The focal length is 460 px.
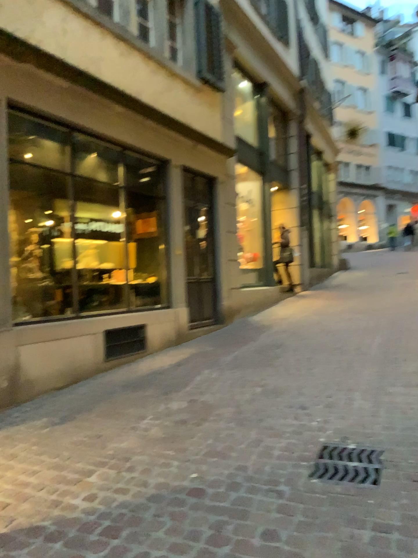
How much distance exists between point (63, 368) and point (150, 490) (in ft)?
7.54

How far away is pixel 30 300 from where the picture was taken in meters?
4.45

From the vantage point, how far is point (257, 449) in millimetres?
2852

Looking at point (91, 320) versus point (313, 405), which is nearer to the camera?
point (313, 405)

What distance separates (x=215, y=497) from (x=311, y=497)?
47 centimetres

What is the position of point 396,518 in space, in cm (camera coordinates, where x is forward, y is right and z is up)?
(206, 84, -109)

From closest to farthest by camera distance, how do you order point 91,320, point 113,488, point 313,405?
1. point 113,488
2. point 313,405
3. point 91,320

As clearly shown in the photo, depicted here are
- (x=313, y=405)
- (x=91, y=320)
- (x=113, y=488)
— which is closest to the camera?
(x=113, y=488)

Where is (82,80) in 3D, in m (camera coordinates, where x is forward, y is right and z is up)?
(4.62, -1.25, 1.91)

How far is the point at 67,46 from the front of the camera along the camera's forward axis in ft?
15.0

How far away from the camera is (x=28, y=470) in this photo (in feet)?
8.89

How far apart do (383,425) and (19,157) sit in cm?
369

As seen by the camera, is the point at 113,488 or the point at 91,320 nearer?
the point at 113,488

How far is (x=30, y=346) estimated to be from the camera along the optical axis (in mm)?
4172

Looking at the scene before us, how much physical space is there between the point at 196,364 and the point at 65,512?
269cm

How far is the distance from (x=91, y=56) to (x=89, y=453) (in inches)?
152

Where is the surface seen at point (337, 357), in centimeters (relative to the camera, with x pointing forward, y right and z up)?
(475, 132, -86)

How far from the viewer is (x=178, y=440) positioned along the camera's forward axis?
303 cm

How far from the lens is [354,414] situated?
330 centimetres

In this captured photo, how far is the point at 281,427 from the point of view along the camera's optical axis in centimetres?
317

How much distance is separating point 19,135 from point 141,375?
254cm

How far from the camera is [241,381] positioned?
423 cm
